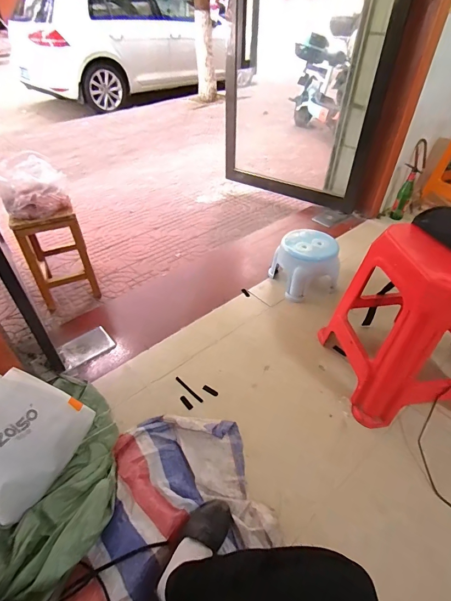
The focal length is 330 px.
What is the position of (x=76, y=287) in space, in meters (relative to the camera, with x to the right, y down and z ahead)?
(-0.648, -0.055, 1.427)

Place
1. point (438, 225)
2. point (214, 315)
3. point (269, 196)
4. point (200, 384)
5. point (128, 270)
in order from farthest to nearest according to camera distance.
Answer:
point (269, 196) > point (128, 270) > point (214, 315) > point (200, 384) > point (438, 225)

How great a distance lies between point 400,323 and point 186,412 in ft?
2.095

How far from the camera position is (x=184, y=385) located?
3.419ft

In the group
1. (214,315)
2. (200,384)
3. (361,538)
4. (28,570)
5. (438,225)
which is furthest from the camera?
(214,315)

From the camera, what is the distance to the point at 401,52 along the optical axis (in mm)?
1402

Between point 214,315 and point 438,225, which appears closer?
point 438,225

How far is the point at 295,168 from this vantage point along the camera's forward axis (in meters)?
2.477

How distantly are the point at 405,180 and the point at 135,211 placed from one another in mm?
1534

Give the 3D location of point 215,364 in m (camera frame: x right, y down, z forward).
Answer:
(-0.035, 0.219, 1.105)

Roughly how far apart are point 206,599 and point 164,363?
71.5 cm

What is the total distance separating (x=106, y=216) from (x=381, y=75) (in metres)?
1.543

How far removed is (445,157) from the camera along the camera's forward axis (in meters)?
1.803

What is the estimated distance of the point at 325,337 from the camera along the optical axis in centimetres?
117.9

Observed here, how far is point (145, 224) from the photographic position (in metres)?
1.893

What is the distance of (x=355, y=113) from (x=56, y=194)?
142.7cm

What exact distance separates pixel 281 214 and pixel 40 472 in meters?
1.685

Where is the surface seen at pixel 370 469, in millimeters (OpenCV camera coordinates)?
(386, 452, 863)

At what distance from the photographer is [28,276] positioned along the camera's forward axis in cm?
151.4

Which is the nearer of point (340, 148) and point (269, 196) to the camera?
point (340, 148)

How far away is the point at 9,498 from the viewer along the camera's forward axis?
27.12 inches

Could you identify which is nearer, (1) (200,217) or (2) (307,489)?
(2) (307,489)

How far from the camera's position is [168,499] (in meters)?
0.767
